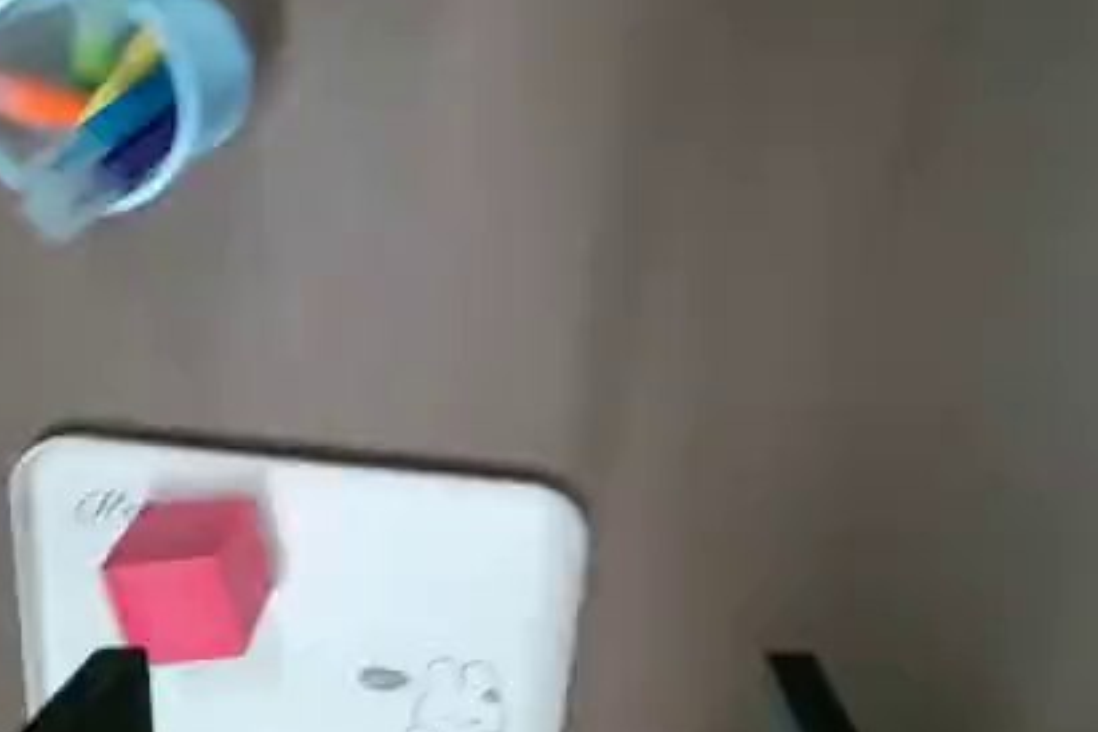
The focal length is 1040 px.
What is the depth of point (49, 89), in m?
0.416
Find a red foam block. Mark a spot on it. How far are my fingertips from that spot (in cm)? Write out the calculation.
Where the fingertips would meet: pixel (462, 669), depth ~ 15.6 cm
Red foam block: pixel (185, 578), depth ~ 50.4 cm
Ahead = object depth - fingertip depth = 50.4 - 15.6 = 34.8 cm
Right of the fingertips ~ -15.4 cm
Down from the fingertips ~ 6.9 cm
Total distance = sqrt(ahead**2 + right**2 + down**2) = sqrt(34.8**2 + (-15.4)**2 + 6.9**2) = 38.7 cm
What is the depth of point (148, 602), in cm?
50.8
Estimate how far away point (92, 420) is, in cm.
54.5
